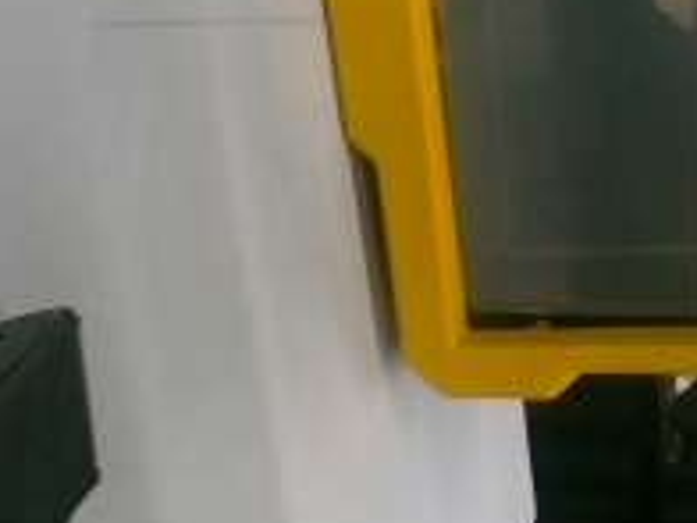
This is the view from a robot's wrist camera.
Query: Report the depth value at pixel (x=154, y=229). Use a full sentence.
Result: The estimated depth of pixel (x=154, y=229) from the camera is 0.138 m.
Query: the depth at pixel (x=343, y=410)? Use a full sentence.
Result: Pixel (x=343, y=410) has a depth from the camera of 0.206 m.
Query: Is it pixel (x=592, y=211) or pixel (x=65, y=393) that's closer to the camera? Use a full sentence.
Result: Measured from the camera, the closer of pixel (x=592, y=211) and pixel (x=65, y=393) is pixel (x=65, y=393).
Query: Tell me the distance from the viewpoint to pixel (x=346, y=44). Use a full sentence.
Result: Measured from the camera, pixel (x=346, y=44) is 0.205 m away.
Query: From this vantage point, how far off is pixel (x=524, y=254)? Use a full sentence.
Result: Pixel (x=524, y=254) is at a depth of 0.217 m.
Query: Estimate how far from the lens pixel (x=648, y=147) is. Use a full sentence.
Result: Seen from the camera, pixel (x=648, y=147) lies at a depth of 0.197 m.
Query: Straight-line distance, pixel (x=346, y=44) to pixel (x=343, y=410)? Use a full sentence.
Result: Going straight from pixel (x=346, y=44) to pixel (x=343, y=410) covers 0.096 m.
